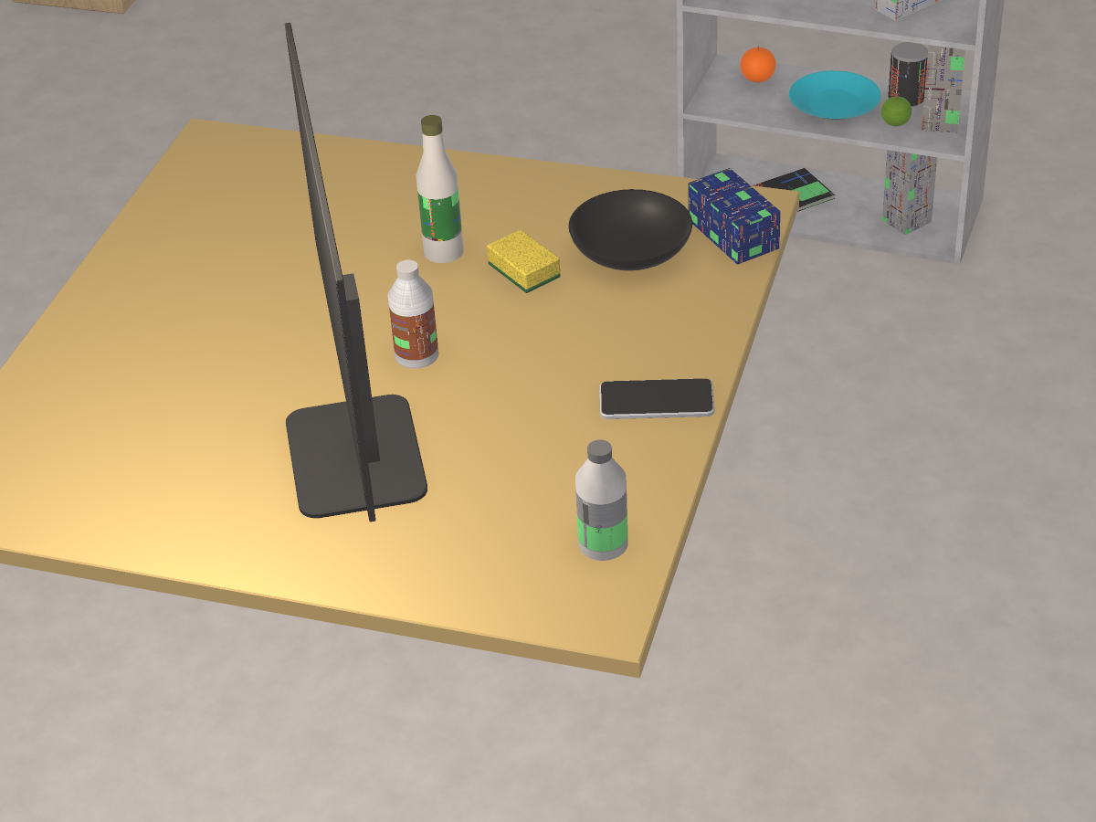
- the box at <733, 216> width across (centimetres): 10
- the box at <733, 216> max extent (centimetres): 16
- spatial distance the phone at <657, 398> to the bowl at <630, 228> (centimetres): 41
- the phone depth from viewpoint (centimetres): 285
